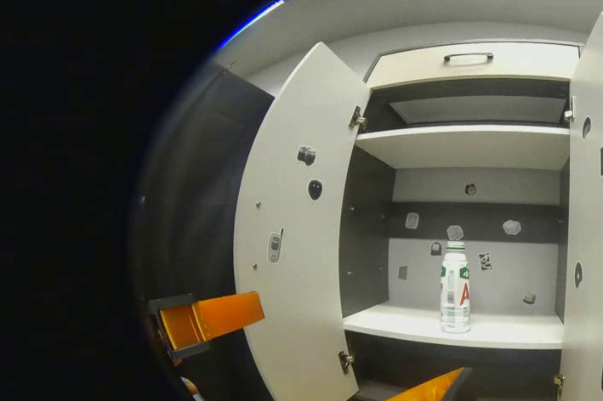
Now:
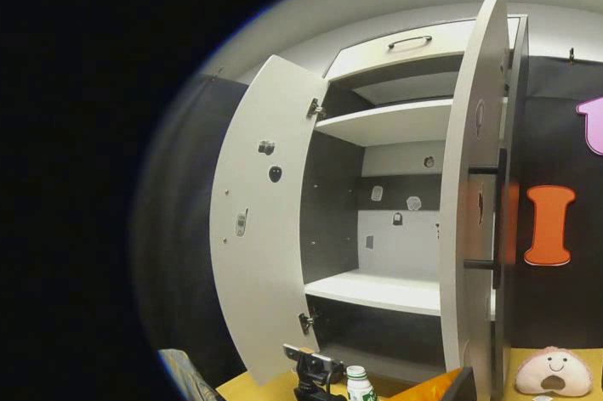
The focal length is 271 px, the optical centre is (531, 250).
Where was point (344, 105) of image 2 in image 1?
[381, 120]
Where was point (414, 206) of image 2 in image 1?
[456, 235]
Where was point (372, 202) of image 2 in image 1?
[406, 230]
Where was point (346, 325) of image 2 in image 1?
[383, 361]
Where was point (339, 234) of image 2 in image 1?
[373, 263]
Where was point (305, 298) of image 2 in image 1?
[344, 334]
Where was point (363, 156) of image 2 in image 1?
[394, 179]
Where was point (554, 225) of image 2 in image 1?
hidden
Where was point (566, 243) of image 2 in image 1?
hidden
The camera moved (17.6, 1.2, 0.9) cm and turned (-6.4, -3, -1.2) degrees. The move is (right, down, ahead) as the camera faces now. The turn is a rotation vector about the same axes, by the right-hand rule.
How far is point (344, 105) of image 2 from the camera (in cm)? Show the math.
Same point in image 1: (381, 120)
Lens distortion: too large to triangulate
Depth ≈ 52.8 cm
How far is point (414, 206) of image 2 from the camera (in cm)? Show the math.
Same point in image 1: (456, 235)
Lens distortion: too large to triangulate
Depth ≈ 77.7 cm
